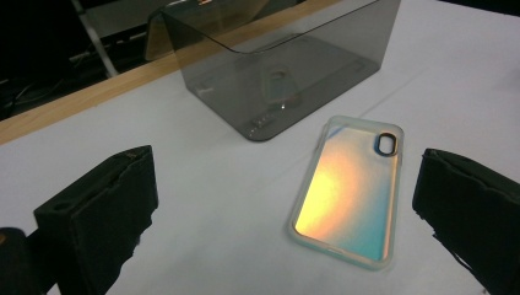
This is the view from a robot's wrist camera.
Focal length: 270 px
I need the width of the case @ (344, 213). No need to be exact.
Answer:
Roughly 8 cm.
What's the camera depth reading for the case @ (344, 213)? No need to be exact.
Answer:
Approximately 21 cm.
